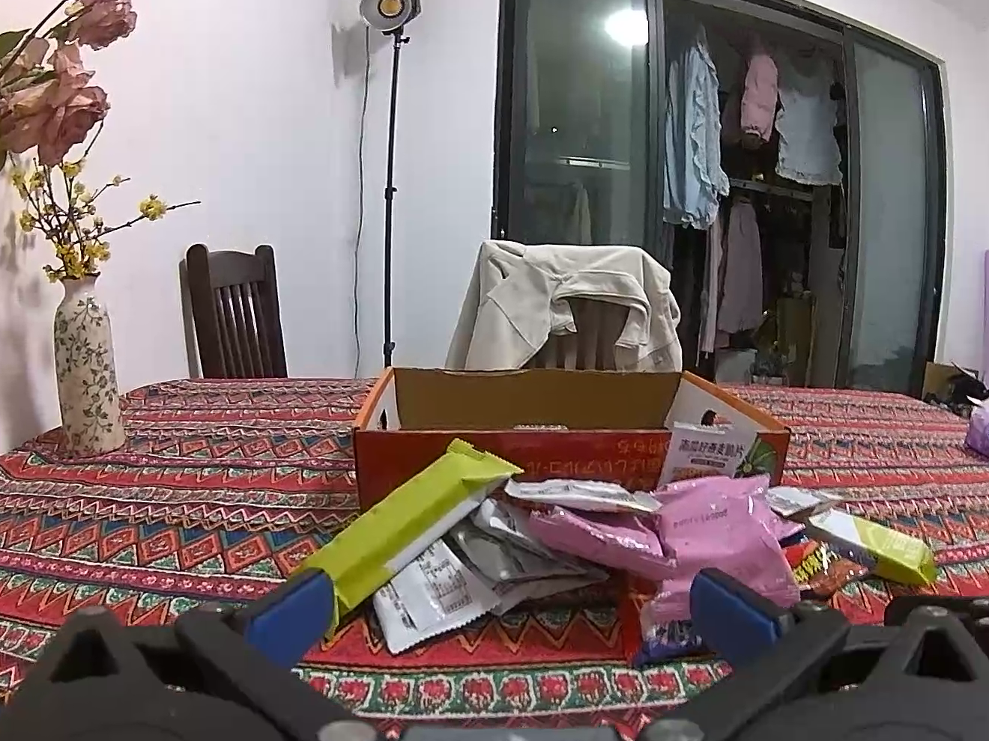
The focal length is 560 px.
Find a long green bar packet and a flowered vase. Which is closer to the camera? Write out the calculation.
Long green bar packet: at (416, 513), depth: about 30.5 cm
Flowered vase: at (92, 428), depth: about 47.4 cm
Comparison: 30.5 < 47.4
Answer: long green bar packet
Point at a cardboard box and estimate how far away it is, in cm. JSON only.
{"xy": [596, 435], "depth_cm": 38.1}
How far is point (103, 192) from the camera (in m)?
0.592
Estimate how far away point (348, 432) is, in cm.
58.6
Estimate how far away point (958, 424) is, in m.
0.729
